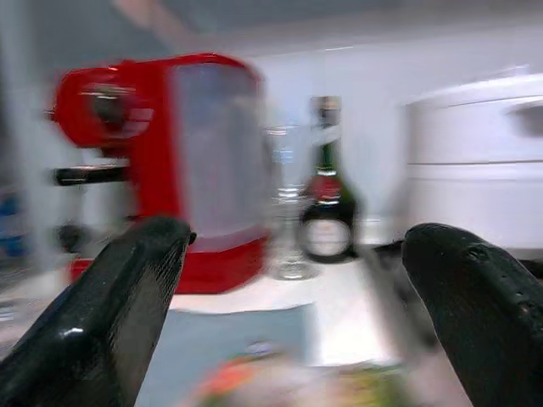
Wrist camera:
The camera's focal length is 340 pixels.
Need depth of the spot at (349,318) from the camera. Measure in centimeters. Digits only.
33.3
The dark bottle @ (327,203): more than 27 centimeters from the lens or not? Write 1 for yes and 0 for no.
1
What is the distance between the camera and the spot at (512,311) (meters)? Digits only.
0.061
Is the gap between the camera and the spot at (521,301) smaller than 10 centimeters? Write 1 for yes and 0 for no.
1
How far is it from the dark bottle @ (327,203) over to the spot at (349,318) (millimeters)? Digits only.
180
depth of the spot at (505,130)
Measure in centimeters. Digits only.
30.1
